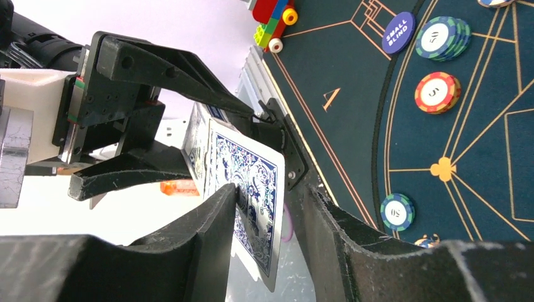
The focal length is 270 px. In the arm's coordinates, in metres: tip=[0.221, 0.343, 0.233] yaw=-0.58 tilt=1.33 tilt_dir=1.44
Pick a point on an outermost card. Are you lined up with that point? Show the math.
Outermost card: pixel (252, 189)
Where the gripper would land if lowered straight down: (469, 210)
Offset right in the image: about 0.010 m, ignoring height (the point only appears left of the landing spot because of the viewpoint)
Offset up in the image: about 0.005 m
Image right, in the arm's axes = (cos(yaw), sin(yaw)) = (cos(-0.58), sin(-0.58)) = (0.836, -0.548)
Image up, in the arm's axes = (-sin(yaw), cos(yaw)) = (0.548, 0.836)
Move = offset right * image right + offset up * image up = 0.010 * (0.836, -0.548) + 0.005 * (0.548, 0.836) = (0.011, -0.001) m
Goal = tip + move = (0.221, 0.343) + (0.011, -0.001) = (0.232, 0.342) m
Length of the move = sqrt(0.011^2 + (-0.001)^2) = 0.011 m
Lined up (within 0.02 m)? 0.011 < 0.02, so yes
